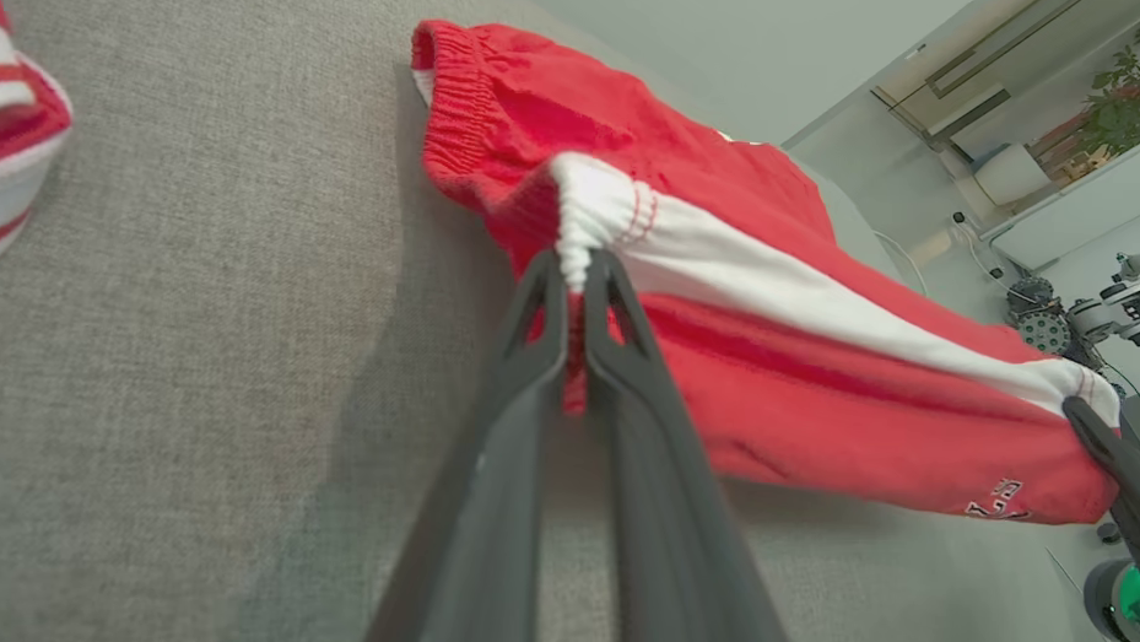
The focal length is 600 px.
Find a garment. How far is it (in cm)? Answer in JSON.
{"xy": [862, 395], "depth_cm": 18.8}
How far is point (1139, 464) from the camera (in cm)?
24.7
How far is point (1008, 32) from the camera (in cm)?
294.7
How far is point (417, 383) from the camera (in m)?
0.162
